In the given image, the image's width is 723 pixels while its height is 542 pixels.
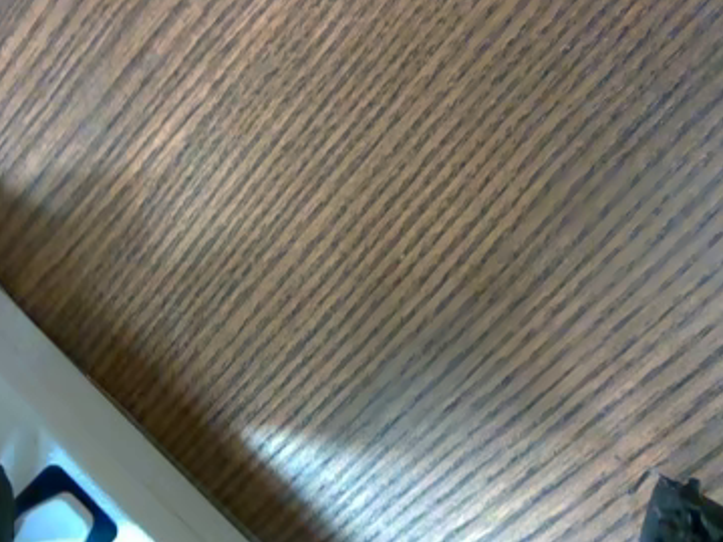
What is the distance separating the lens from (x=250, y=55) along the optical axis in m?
0.103

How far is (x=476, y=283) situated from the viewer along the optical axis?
103 mm

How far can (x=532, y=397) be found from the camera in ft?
0.342

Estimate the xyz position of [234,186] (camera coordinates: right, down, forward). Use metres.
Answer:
(-0.021, -0.014, 0.107)

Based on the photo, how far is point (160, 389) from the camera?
0.116 m

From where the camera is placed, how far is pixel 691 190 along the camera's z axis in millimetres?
96

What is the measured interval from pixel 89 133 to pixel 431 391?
7.3 centimetres

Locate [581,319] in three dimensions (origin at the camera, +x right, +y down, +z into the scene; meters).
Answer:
(0.033, 0.007, 0.101)

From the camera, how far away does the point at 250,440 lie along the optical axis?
114 mm

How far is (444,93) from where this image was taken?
0.327ft

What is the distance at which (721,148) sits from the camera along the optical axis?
9.4 centimetres

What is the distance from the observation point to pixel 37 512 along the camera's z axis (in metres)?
0.099

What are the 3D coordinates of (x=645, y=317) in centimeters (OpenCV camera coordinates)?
(4.2, 0.7, 9.9)

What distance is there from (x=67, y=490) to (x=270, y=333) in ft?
0.132

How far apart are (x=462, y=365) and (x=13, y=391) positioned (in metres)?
0.071

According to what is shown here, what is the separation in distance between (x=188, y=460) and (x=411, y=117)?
7.2cm

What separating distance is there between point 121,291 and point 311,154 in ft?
0.138

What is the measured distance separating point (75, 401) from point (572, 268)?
8.4 centimetres
